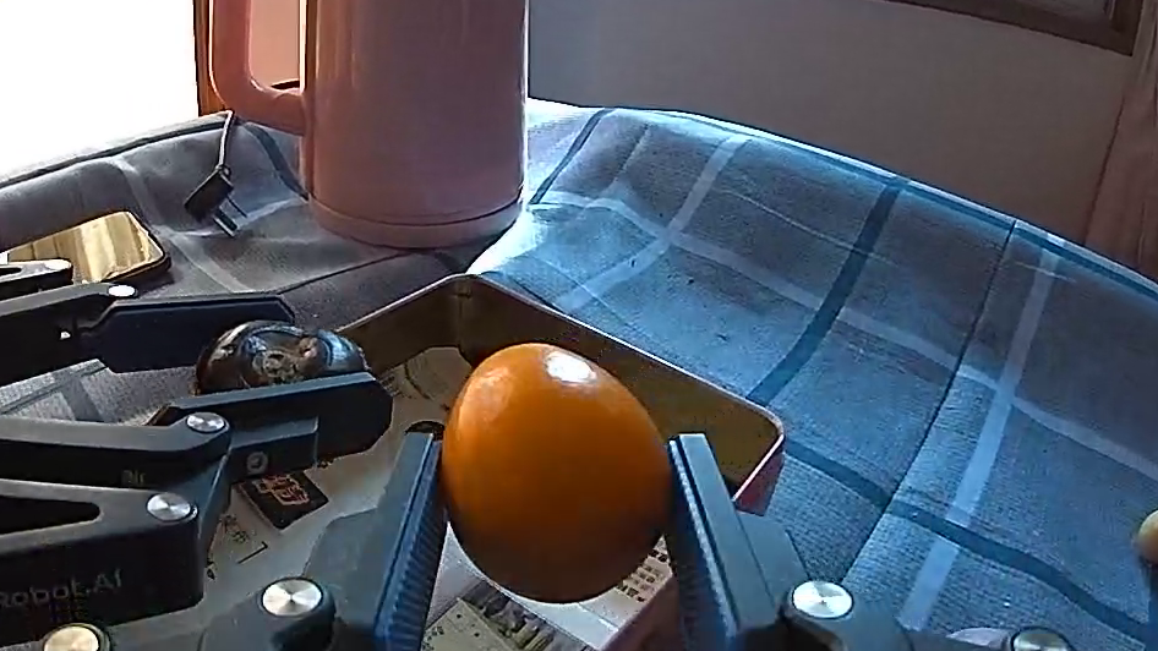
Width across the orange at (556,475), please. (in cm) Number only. 3.7
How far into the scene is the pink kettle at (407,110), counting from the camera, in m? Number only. 0.404
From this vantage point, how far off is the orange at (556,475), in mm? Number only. 100
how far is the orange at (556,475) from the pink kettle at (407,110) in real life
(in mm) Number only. 334
